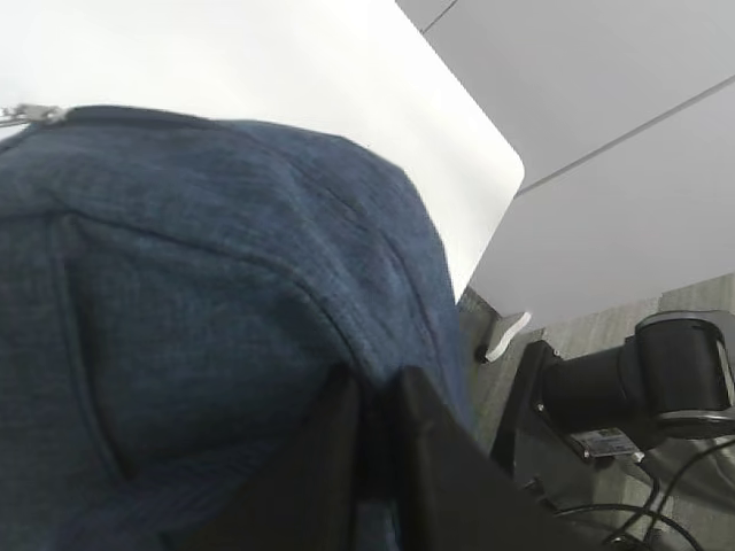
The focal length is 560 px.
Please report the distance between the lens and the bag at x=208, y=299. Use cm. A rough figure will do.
Approx. 11 centimetres
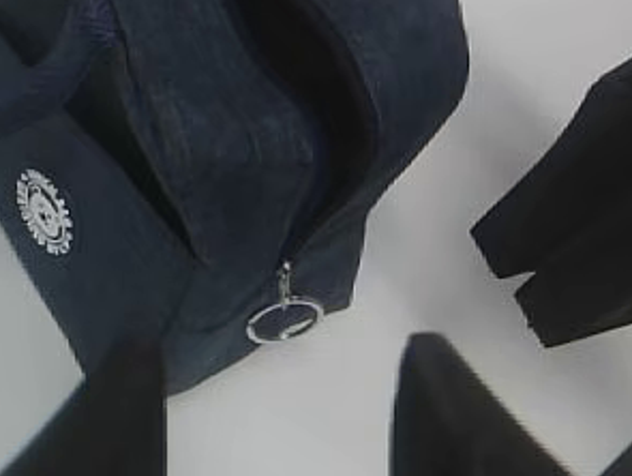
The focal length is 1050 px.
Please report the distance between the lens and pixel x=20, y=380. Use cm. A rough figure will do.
Approx. 43 centimetres
